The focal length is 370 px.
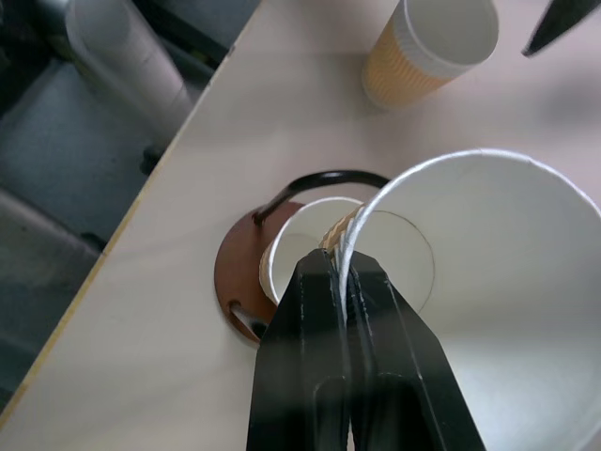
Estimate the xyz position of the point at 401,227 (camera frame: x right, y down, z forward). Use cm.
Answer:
(4.1, 0.1, 14.6)

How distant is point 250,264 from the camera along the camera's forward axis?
0.865 feet

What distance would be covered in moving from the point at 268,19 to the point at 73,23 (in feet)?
0.584

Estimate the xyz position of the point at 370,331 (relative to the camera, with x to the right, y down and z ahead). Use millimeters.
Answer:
(13, 18, 64)

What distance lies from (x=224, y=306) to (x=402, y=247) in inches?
5.87

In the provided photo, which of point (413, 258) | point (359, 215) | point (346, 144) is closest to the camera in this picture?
point (359, 215)

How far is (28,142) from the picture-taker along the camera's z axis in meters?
0.931

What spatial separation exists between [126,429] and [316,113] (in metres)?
0.266

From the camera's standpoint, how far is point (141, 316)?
0.813 feet

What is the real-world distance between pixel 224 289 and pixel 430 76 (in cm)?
20.5

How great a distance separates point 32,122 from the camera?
36.82 inches

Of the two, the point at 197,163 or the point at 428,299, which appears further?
the point at 197,163

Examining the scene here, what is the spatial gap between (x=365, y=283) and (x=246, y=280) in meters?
0.197

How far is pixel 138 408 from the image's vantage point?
24.0cm

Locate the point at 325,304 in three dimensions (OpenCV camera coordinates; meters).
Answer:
(0.005, 0.014, 0.068)

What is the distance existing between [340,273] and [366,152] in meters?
0.251

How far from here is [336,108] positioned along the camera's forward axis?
311 mm

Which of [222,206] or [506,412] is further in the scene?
[222,206]

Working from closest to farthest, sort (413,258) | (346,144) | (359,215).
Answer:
(359,215)
(413,258)
(346,144)

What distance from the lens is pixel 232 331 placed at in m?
0.260

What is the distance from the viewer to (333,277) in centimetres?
7.6

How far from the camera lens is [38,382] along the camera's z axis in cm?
22.9

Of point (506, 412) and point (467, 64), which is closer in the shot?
point (506, 412)
